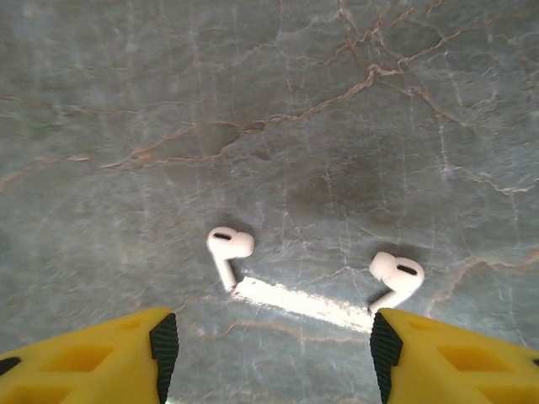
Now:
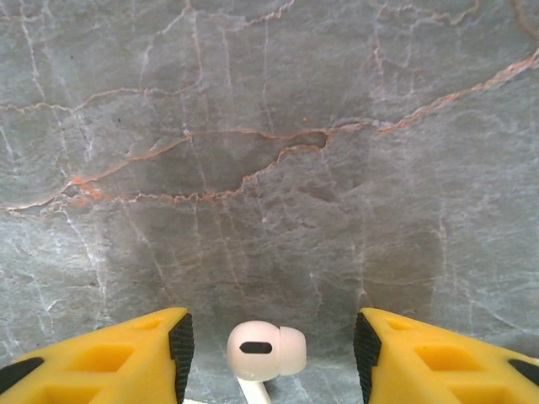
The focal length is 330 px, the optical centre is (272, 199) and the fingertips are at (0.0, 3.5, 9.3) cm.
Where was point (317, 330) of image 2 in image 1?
[262, 237]
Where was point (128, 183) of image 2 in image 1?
[163, 152]
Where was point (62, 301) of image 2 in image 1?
[125, 220]
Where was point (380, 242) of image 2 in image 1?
[294, 183]
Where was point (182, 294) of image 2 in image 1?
[189, 215]
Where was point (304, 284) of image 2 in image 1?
[254, 209]
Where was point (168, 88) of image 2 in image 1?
[185, 101]
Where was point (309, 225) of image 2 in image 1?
[256, 174]
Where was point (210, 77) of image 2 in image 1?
[205, 95]
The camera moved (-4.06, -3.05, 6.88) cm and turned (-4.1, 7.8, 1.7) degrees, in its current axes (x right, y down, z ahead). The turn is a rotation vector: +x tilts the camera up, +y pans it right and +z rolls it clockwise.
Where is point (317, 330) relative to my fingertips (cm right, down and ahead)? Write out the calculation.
In image 1: (262, 237)
Lens distortion: small
With the camera's turn undone = (262, 237) rotated by (4.1, -7.8, -1.7) degrees = (218, 214)
Shift in y = 214 - 330 = -116 px
Pixels from centre = 214 - 199 = 15 px
Depth = (focal length * move down - pixels from centre * move ahead) / shift = (330 * (-3.05) - 15 * 6.88) / (-116) = (-1006.5 - 103.2) / (-116) = -1109.7 / (-116) = 9.6 cm
Right of the camera = (x - centre x) * depth / focal length = (317 - 272) * 9.6 / 330 = 1.3 cm
Down from the camera = (y - centre y) * depth / focal length = (330 - 199) * 9.6 / 330 = 3.8 cm
From the fingertips = (right, down, depth) - fingertips = (1.3, 3.8, 9.6) - (0.0, 3.5, 9.3) = (1.3, 0.3, 0.3) cm
Would the fingertips close on that exact spot? yes
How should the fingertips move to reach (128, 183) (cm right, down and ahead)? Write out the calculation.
In image 1: (163, 152)
Lens distortion: small
With the camera's turn undone = (163, 152) rotated by (4.1, -7.8, -1.7) degrees = (107, 128)
Shift in y = 128 - 183 = -55 px
Pixels from centre = 128 - 199 = -71 px
Depth = (focal length * move down - pixels from centre * move ahead) / shift = (330 * (-3.05) - (-71) * 6.88) / (-55) = (-1006.5 - (-488.48)) / (-55) = -518.02 / (-55) = 9.4 cm
Right of the camera = (x - centre x) * depth / focal length = (128 - 272) * 9.4 / 330 = -4.1 cm
Down from the camera = (y - centre y) * depth / focal length = (183 - 199) * 9.4 / 330 = -0.5 cm
From the fingertips = (right, down, depth) - fingertips = (-4.1, -0.5, 9.4) - (0.0, 3.5, 9.3) = (-4.1, -4.0, 0.1) cm
Would the fingertips close on that exact spot? no
